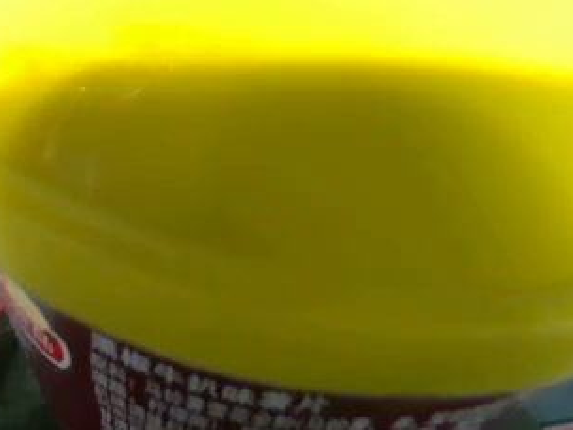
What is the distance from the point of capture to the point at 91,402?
53 mm

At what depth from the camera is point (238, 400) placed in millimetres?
45

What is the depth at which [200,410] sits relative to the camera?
4.7 centimetres

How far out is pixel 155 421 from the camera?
50 millimetres
